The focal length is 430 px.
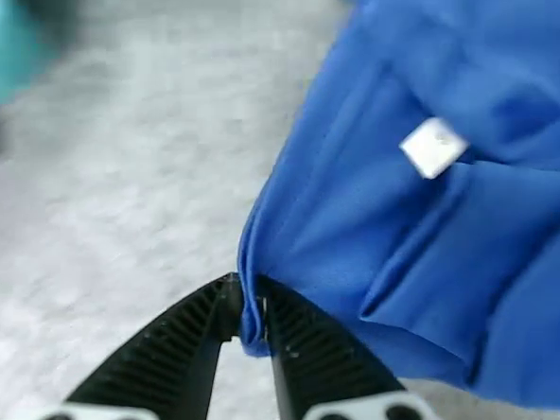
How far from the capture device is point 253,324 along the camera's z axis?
0.12m

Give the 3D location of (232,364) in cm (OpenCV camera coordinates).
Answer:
(-2.1, 6.7, 18.8)

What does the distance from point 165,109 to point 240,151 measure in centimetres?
2.9

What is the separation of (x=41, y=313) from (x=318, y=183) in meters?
0.13

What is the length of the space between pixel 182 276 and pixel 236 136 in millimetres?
61

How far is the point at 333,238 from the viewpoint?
146 millimetres

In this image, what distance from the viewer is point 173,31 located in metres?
0.14

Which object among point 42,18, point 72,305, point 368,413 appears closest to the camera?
point 368,413

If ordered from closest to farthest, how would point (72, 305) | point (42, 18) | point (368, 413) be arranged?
1. point (368, 413)
2. point (42, 18)
3. point (72, 305)

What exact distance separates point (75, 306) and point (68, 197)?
0.157ft

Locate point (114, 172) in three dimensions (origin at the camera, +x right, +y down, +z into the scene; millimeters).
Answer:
(-59, -13, 152)

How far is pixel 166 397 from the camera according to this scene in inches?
3.18

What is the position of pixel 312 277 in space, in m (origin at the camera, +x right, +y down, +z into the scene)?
(0.011, 0.023, 0.147)

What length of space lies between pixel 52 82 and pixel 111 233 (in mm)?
56

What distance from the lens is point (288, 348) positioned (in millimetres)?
97

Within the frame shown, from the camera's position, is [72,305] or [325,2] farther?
[72,305]

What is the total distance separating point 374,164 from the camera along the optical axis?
14.3 centimetres

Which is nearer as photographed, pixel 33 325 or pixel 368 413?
pixel 368 413

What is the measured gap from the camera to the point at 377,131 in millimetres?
142

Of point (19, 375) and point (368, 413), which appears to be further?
point (19, 375)

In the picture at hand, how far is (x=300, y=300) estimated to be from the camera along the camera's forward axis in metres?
0.12

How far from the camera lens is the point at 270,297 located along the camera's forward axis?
0.12m

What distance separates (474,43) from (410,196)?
0.167 feet
